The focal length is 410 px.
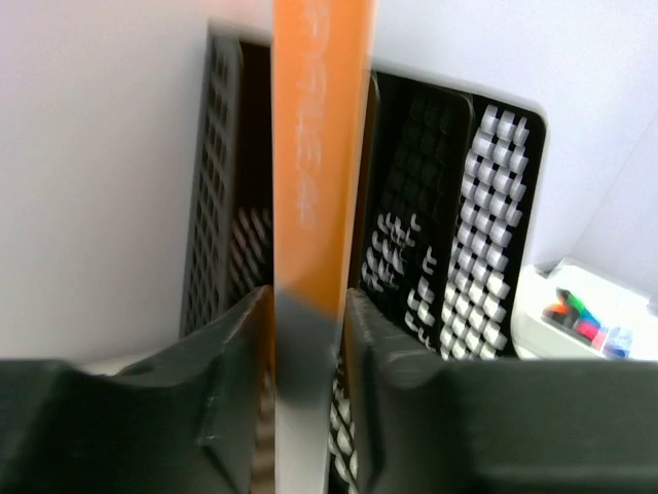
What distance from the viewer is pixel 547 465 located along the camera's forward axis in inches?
1.14

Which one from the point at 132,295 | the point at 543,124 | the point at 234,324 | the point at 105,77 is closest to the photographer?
the point at 234,324

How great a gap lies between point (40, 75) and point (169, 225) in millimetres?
130

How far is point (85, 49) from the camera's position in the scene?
0.755ft

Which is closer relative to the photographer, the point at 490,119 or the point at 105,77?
the point at 105,77

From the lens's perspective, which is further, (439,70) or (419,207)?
(439,70)

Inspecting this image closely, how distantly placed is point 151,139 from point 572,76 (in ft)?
1.682

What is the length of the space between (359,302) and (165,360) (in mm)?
62

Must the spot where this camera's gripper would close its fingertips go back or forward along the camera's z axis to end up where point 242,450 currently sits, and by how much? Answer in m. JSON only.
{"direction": "back", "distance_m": 0.041}

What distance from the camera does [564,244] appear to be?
32.29 inches

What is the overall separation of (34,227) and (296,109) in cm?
26.0

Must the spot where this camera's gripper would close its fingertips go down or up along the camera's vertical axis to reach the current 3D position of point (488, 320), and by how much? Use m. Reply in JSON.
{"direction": "down", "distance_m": 0.045}

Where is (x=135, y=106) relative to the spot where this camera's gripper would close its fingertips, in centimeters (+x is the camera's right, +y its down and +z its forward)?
(-11.6, -11.1, 11.2)

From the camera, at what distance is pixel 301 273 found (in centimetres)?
10.6

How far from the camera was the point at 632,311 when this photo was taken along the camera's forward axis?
0.647 m

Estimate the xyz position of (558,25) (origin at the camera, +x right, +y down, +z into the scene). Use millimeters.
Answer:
(262, -249, 440)

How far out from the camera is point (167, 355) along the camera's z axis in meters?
0.084

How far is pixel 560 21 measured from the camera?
438 mm

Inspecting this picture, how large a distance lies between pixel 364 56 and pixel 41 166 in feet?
0.821

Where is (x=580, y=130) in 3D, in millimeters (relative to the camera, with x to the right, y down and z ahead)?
(387, -180, 596)

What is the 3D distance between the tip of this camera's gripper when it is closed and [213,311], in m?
0.128

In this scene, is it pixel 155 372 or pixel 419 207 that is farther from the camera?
pixel 419 207

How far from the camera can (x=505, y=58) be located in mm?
423

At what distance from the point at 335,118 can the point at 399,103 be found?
0.797 feet

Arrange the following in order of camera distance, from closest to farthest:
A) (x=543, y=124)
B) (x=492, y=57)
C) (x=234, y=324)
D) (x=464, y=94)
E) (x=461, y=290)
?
(x=234, y=324), (x=464, y=94), (x=543, y=124), (x=461, y=290), (x=492, y=57)

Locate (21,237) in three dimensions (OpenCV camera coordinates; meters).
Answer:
(-0.201, -0.009, 0.267)

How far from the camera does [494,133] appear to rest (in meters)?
0.343
